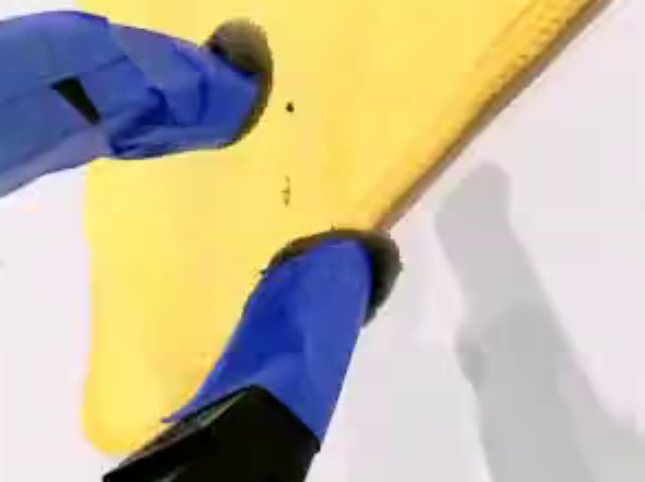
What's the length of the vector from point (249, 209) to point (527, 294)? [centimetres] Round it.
11 cm
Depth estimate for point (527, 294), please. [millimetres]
171 mm
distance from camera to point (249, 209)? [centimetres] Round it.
26 cm
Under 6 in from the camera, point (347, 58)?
No
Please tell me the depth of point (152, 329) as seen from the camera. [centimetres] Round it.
32 cm
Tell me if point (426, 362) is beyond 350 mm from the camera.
No
